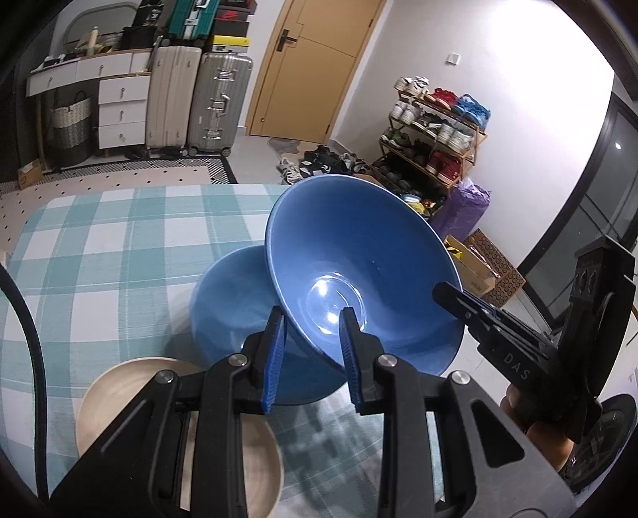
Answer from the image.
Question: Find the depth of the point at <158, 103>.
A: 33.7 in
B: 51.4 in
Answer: B

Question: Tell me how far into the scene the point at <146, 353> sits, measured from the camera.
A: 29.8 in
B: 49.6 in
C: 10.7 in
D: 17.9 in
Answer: C

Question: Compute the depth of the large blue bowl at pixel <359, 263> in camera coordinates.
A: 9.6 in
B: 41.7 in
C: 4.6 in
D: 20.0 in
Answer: A

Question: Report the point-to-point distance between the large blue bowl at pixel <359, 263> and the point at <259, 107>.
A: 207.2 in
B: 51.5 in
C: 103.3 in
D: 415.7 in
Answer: C

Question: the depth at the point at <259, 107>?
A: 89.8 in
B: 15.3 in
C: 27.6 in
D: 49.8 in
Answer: A

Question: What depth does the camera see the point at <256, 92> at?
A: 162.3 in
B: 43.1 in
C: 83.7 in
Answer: C

